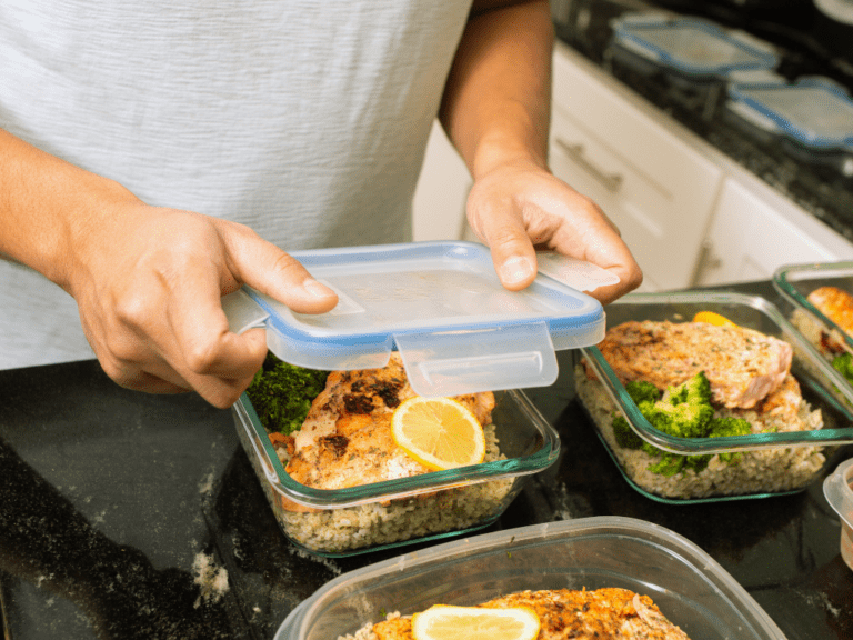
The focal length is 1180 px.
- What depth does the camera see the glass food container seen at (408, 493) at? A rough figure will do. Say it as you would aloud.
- Twenty-four inches.
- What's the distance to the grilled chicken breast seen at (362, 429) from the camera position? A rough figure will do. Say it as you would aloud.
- Twenty-six inches.
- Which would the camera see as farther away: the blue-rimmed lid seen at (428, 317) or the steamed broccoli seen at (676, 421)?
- The steamed broccoli.
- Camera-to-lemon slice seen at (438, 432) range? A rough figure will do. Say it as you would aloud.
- Twenty-five inches.
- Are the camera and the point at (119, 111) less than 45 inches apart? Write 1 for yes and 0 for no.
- 1
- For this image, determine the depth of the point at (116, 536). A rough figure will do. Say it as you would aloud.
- Twenty-five inches.
